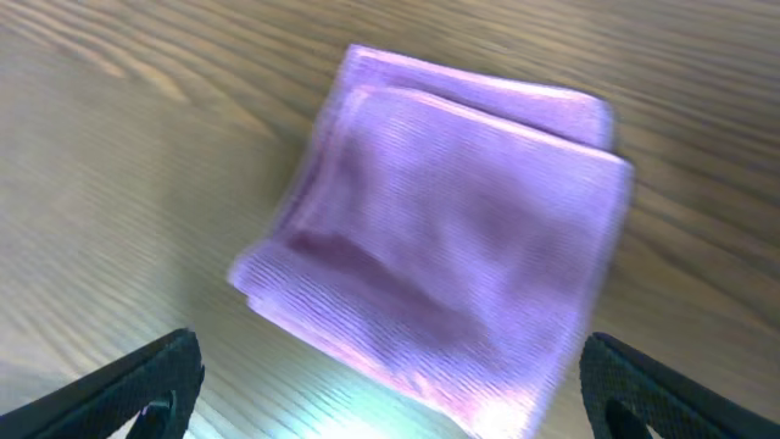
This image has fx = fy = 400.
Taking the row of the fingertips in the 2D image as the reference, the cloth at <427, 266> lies above it.
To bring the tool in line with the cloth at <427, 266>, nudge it right.
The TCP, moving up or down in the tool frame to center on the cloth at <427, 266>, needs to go 3.0 centimeters down.
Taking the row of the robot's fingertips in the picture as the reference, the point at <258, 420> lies below it.
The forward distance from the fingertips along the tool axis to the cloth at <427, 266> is 9.3 centimeters.
